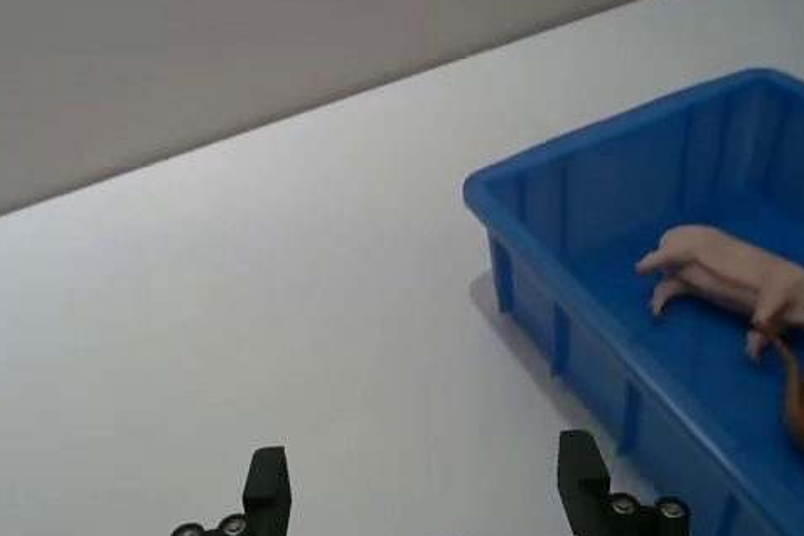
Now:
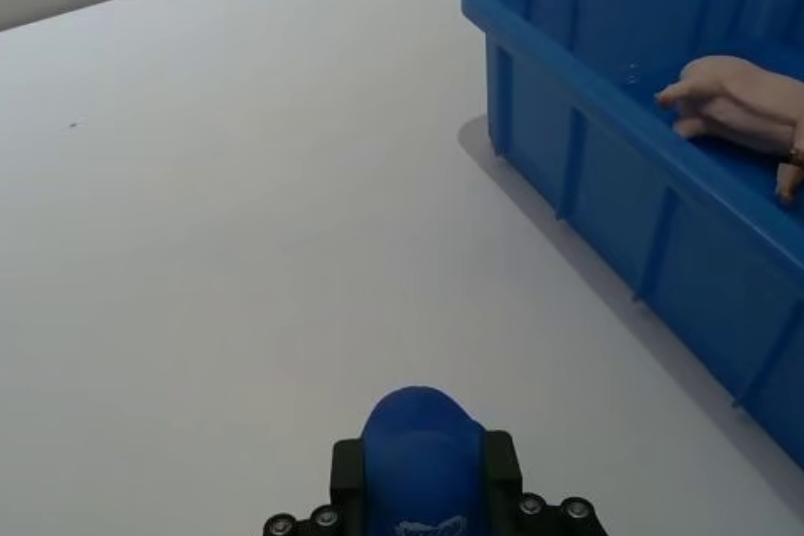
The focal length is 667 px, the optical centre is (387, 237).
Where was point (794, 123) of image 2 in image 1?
[757, 291]
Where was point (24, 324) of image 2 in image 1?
[99, 474]
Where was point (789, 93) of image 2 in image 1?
[752, 264]
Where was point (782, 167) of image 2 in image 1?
[749, 331]
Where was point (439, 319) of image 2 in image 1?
[449, 471]
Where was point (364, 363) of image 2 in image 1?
[385, 513]
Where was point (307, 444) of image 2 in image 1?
out of view
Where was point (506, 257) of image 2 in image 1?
[508, 411]
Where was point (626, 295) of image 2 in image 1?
[612, 450]
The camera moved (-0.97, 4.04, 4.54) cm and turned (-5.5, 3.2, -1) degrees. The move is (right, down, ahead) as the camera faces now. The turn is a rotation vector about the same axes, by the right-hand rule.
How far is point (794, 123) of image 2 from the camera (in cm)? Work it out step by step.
Same point in image 1: (757, 291)
Lens distortion: small
Corrected for the turn = (757, 291) rotated by (5.5, -3.2, 1) degrees = (708, 232)
Disparity in y = 232 - 123 = 109 px
Pixels from centre = 232 - 237 = -5 px
Depth = (focal length * move down - pixels from centre * move ahead) / disparity = (667 * 4.04 - (-5) * 4.54) / 109 = (2694.68 - (-22.7)) / 109 = 2717.38 / 109 = 24.9 cm
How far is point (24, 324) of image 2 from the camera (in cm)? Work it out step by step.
Same point in image 1: (99, 474)
Lens distortion: small
Corrected for the turn = (99, 474) rotated by (5.5, -3.2, 1) degrees = (59, 404)
Disparity in y = 404 - 324 = 80 px
Pixels from centre = 404 - 237 = 167 px
Depth = (focal length * move down - pixels from centre * move ahead) / disparity = (667 * 4.04 - 167 * 4.54) / 80 = (2694.68 - 758.18) / 80 = 1936.5 / 80 = 24.2 cm
